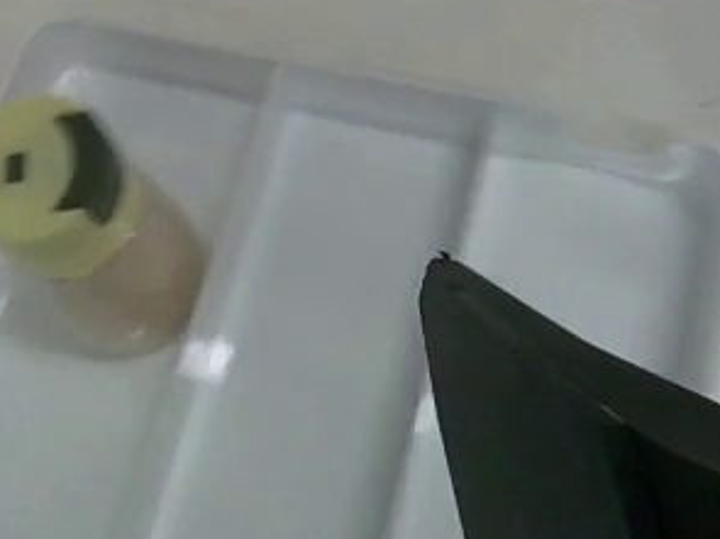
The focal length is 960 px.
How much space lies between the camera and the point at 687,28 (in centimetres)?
37.8

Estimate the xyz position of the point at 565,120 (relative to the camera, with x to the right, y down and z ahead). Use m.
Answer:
(0.074, -0.055, 0.362)

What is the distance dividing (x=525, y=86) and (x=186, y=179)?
0.13 m

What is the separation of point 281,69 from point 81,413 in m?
0.15

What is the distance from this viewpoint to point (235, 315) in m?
0.35

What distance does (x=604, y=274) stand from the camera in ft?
1.15

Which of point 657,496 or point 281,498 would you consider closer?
point 657,496

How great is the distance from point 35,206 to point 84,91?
0.477 feet

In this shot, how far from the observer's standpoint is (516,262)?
0.35 meters

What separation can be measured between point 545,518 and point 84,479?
0.861 ft

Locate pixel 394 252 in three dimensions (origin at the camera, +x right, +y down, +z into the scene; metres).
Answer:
(0.011, -0.007, 0.354)

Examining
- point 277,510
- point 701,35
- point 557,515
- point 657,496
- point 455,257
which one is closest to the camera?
point 657,496

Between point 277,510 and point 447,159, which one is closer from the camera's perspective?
point 277,510

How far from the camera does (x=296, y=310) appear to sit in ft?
1.15

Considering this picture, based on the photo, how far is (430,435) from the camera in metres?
0.34

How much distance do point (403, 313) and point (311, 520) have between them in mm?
77

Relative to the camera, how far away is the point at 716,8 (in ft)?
1.25

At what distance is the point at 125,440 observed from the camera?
1.104 feet

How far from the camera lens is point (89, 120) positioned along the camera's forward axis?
0.25m

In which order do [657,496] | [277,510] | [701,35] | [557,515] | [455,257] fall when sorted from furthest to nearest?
[701,35]
[455,257]
[277,510]
[557,515]
[657,496]

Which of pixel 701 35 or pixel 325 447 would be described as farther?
pixel 701 35

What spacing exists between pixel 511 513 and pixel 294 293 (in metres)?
0.24

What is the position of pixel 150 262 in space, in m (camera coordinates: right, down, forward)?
(-0.064, -0.002, 0.289)
